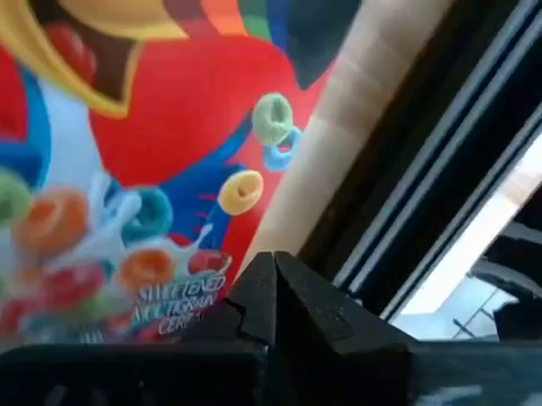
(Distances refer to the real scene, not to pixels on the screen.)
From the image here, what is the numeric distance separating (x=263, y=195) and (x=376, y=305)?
4.42 inches

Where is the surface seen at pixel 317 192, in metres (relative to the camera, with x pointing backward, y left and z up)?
(-0.123, -0.015, 0.004)

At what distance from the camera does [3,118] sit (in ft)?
0.20

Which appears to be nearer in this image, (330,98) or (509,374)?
(509,374)

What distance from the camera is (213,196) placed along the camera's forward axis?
0.09m

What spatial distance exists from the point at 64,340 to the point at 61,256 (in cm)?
2.8

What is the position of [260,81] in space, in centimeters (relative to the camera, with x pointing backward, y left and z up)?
(-8.3, 0.3, 2.7)

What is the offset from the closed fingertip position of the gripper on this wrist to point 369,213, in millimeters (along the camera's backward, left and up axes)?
(-31, -35, 15)

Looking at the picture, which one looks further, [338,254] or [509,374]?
[338,254]

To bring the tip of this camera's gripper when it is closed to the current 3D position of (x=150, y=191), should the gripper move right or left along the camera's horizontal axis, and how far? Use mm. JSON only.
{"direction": "left", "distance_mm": 29}

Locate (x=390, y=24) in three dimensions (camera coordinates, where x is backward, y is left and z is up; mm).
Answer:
(-101, -32, 48)

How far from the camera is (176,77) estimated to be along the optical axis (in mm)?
72

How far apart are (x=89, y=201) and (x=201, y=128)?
2.9 centimetres

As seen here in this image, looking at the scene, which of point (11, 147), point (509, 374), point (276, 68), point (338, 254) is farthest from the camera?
point (338, 254)

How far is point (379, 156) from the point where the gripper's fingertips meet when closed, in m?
0.05

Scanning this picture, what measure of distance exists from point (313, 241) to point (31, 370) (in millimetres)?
111

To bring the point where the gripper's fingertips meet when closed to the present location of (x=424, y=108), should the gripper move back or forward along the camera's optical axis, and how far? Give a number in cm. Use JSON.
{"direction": "forward", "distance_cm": 2.0}

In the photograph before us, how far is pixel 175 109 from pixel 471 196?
142mm

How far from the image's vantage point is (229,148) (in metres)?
0.09

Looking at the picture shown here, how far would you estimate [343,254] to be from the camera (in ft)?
0.48

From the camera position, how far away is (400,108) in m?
0.12

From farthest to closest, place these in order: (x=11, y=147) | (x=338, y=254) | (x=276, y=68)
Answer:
(x=338, y=254)
(x=276, y=68)
(x=11, y=147)

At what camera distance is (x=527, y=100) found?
15.1 cm

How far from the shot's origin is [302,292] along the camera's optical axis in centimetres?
7.8

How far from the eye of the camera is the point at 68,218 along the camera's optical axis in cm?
7.4

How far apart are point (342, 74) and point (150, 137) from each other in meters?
0.06

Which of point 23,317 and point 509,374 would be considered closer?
point 509,374
